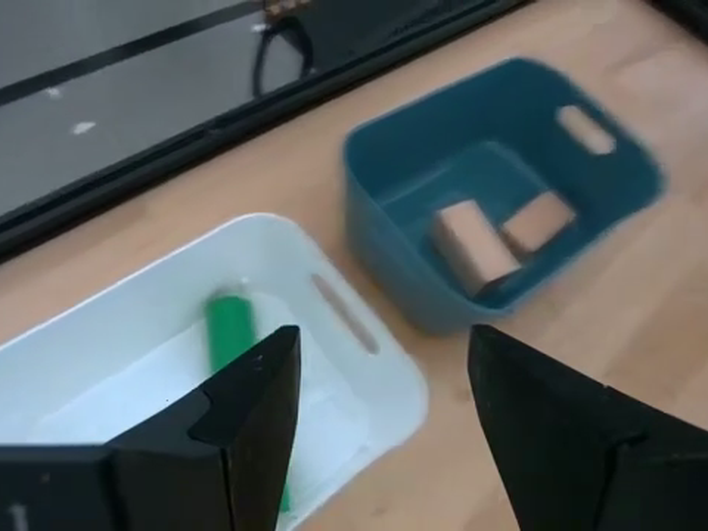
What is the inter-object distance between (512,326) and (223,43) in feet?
5.704

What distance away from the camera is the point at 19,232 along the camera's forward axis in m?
0.297

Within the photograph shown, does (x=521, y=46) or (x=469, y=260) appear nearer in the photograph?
(x=469, y=260)

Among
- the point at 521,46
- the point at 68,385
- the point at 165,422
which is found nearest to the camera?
the point at 165,422

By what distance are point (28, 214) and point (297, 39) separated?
4.609ft

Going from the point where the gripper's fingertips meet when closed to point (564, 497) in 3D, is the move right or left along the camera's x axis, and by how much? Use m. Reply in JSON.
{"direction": "right", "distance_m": 0.024}

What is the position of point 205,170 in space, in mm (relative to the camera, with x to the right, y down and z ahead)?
(-114, -73, 363)

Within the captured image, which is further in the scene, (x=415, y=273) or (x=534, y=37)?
(x=534, y=37)

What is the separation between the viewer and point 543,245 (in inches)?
14.97

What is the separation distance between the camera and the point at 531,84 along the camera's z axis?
1.230ft

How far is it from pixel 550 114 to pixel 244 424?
1.262 ft

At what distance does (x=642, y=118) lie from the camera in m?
0.482

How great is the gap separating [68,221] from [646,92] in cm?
55.4

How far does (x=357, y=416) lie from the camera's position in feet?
0.964

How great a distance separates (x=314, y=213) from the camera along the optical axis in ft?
1.187

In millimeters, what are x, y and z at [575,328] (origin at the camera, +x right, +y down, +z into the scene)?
(161, 46, 352)

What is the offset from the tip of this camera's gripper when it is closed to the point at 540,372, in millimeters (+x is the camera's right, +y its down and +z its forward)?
(25, -3, -30)

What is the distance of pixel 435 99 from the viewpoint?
0.332 metres

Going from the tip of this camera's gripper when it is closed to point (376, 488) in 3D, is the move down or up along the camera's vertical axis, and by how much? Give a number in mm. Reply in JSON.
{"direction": "down", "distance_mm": 109}

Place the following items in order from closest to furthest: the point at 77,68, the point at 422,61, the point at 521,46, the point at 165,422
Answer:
1. the point at 165,422
2. the point at 422,61
3. the point at 521,46
4. the point at 77,68

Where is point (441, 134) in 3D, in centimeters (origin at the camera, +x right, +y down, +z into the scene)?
(6.7, -10.0, 37.0)

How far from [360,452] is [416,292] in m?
0.101

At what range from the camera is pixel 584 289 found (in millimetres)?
370

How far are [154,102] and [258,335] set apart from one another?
148.3 cm

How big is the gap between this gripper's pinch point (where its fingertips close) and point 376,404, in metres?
0.191

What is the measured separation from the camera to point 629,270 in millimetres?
387

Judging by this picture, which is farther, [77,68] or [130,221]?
[77,68]
